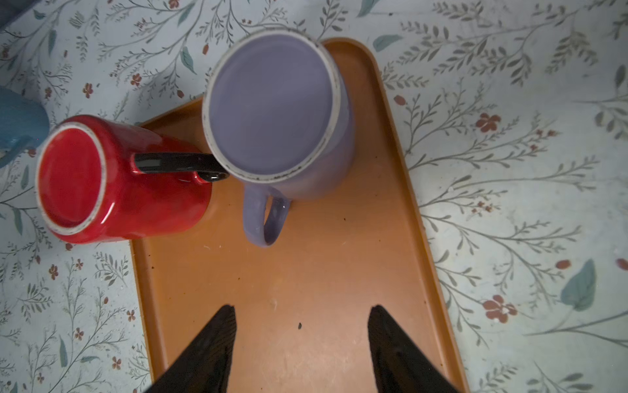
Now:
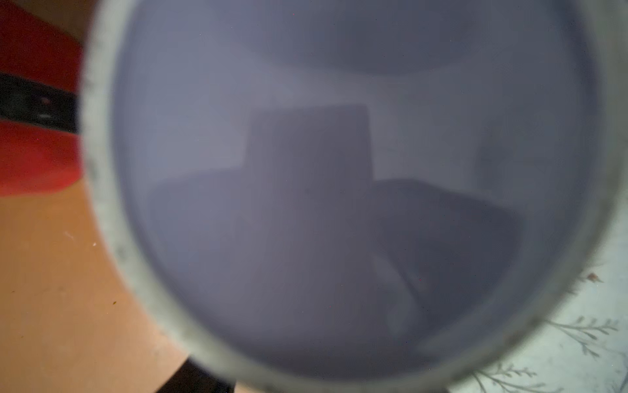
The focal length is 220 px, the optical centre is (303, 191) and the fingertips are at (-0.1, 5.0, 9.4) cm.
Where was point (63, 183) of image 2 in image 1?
[197, 218]
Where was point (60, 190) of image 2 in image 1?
[196, 223]
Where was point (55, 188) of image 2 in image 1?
[195, 219]
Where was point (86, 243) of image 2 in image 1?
[216, 249]
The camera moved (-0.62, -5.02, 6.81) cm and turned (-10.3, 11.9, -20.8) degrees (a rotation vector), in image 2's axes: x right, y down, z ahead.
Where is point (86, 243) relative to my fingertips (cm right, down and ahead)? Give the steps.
Same point in image 1: (216, 249)
Lens distortion: small
Without the rotation = (216, 249) rotated by (10.3, -11.9, 20.8) degrees = (151, 167)
Shift in y = 167 - 243 = -76 px
Pixels from centre = 167 - 191 = -24 px
Depth = (focal length * move down - pixels from centre * move ahead) / shift = (220 * (-5.02) - (-24) * 6.81) / (-76) = (-1104.4 - (-163.44)) / (-76) = -940.96 / (-76) = 12.4 cm
Right of the camera ≈ -12.2 cm
Down from the camera ≈ 2.7 cm
From the fingertips = (right, down, depth) - fingertips = (-12.2, 2.7, 12.4) - (-0.1, 5.0, 9.4) = (-12.1, -2.3, 3.0) cm
If I closed now, would that point be between the fingertips? no
